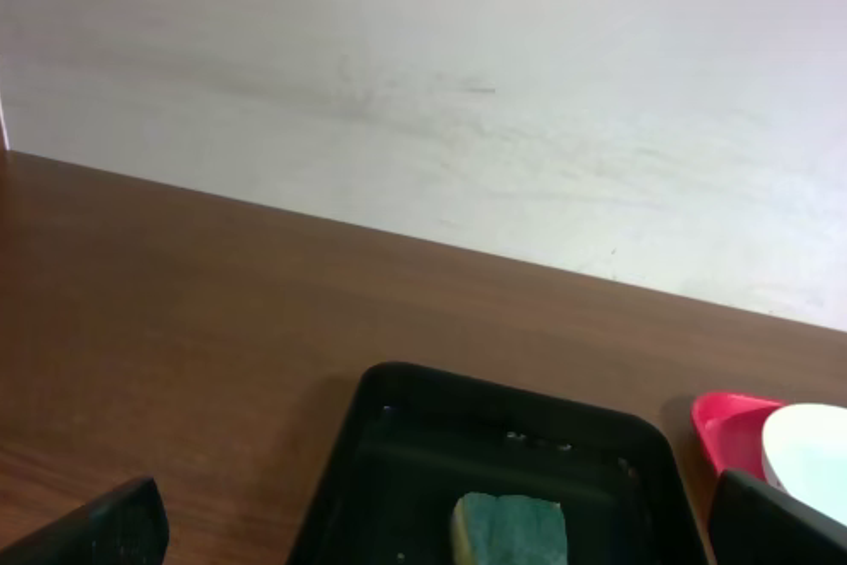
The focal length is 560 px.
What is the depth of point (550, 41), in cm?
52.8
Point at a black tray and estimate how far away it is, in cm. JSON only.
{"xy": [446, 436], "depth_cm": 35.5}
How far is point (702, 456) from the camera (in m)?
0.392
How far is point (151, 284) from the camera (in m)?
0.450
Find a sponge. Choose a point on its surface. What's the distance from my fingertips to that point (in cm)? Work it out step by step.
Where the fingertips would meet: pixel (436, 504), depth ≈ 9.5 cm
Sponge: pixel (506, 528), depth ≈ 27.0 cm
Forward = object depth - fingertip depth = 27.0 - 9.5 = 17.5 cm
Right of the fingertips ≈ 3.2 cm
Down from the fingertips ≈ 7.3 cm
Distance = sqrt(forward^2 + right^2 + down^2) = sqrt(17.5^2 + 3.2^2 + 7.3^2) = 19.2 cm
